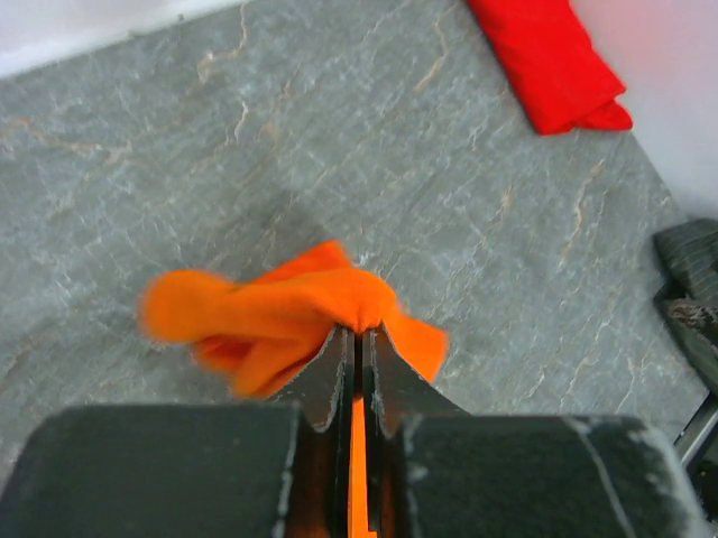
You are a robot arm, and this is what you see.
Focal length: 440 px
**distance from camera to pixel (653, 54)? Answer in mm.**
593

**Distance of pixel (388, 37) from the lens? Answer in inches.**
20.3

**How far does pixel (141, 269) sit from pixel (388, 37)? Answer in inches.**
14.9

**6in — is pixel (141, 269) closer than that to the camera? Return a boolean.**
False

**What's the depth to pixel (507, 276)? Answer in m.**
0.504

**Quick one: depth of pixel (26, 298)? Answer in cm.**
34.2

